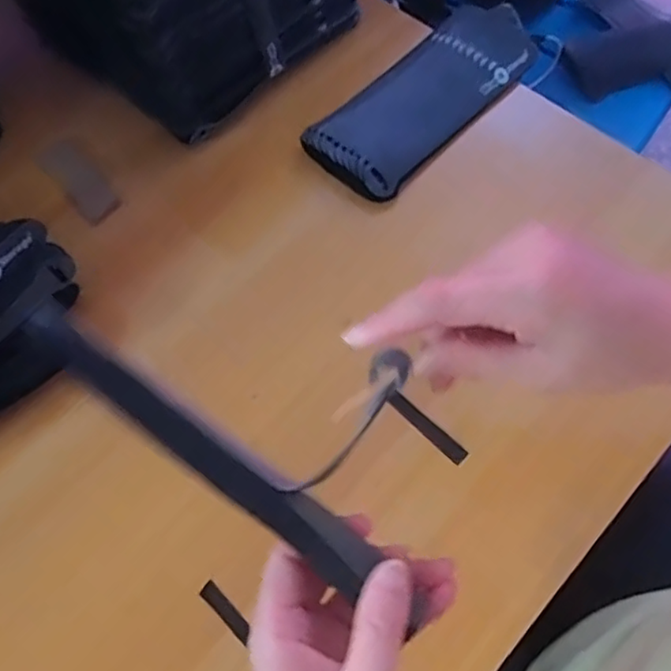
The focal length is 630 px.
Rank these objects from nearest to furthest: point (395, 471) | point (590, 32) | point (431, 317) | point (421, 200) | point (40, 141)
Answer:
point (431, 317) < point (395, 471) < point (421, 200) < point (40, 141) < point (590, 32)

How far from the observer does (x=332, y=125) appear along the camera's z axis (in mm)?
498

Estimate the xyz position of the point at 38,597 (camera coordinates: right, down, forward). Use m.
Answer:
(-0.191, 0.168, 0.411)

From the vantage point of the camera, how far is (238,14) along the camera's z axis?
494 millimetres

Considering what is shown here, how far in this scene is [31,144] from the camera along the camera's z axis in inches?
21.71

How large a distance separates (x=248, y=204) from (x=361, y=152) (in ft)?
0.32

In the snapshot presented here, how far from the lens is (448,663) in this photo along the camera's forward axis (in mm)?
368

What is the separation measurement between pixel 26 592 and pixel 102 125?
0.37 m

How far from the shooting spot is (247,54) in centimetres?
51.1

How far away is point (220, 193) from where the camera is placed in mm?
498

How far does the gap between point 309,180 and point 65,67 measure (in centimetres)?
27.8

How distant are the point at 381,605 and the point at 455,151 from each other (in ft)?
1.16

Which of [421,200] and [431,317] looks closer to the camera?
[431,317]

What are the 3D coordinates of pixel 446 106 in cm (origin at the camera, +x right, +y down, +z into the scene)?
(9.3, -19.1, 52.1)

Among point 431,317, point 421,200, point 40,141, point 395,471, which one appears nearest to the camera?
point 431,317

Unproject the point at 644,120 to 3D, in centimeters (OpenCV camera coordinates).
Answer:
(32.2, -22.4, 64.7)

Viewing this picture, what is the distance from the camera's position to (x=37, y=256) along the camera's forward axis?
0.42 meters

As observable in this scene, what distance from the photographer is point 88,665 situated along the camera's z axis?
0.40m

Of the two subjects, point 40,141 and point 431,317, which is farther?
point 40,141

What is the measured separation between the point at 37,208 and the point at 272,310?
0.21 metres

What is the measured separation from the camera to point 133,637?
415 millimetres

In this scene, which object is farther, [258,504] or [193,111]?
[193,111]

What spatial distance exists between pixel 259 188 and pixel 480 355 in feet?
0.96
